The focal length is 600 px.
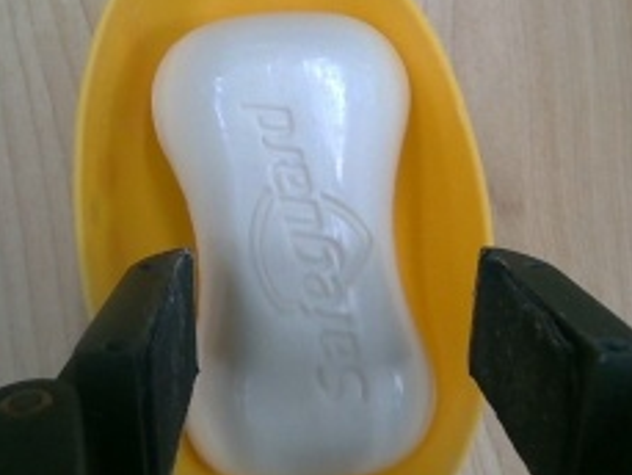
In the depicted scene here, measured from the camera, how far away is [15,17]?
0.159 metres

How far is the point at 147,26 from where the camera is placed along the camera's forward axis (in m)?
0.129

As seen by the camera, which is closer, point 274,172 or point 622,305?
point 274,172

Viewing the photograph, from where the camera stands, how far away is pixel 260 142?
105mm

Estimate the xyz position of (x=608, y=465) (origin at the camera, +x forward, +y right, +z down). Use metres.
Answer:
(0.071, 0.035, 0.027)

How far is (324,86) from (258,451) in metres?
0.065

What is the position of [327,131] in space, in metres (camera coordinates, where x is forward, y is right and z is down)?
(0.107, 0.002, -0.019)

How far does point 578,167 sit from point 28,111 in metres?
0.156

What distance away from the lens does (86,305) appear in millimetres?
157

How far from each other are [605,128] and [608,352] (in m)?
0.135

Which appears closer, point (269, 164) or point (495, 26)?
point (269, 164)

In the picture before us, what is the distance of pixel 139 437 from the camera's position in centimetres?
6.8

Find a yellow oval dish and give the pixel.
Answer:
(120,142)

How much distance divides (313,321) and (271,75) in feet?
0.142

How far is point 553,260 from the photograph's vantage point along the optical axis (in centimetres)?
17.8

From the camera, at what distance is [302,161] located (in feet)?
0.348

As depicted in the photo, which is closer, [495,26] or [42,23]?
[42,23]

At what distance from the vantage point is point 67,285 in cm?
15.7
